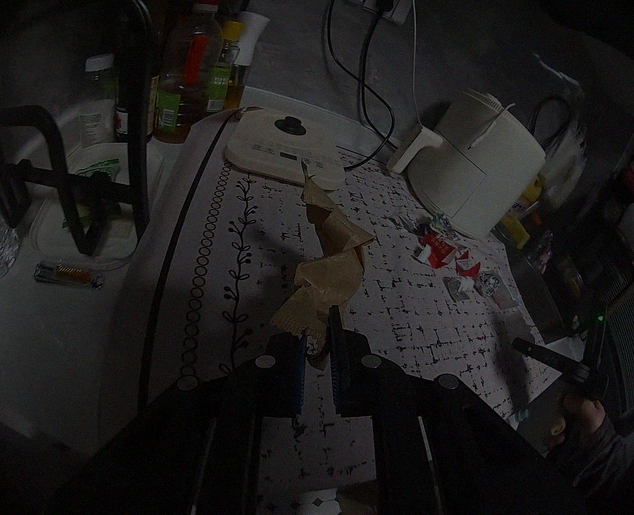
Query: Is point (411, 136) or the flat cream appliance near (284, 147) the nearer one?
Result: The flat cream appliance near (284, 147).
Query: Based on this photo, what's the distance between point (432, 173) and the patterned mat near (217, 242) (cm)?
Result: 39.4 cm.
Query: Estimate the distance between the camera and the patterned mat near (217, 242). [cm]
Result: 22.7 cm.
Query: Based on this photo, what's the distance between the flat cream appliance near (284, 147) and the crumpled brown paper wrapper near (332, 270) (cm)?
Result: 25.8 cm.
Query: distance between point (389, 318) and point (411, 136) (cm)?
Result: 34.9 cm.
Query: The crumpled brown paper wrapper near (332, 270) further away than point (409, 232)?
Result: No.
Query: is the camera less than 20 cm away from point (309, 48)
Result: No.
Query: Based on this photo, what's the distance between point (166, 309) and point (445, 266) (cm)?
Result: 37.2 cm.
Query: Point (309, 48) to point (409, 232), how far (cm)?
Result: 39.8 cm.
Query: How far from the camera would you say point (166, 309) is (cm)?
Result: 16.7 cm.
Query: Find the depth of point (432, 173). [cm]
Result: 42.2 cm.
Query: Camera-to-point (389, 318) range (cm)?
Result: 25.0 cm.
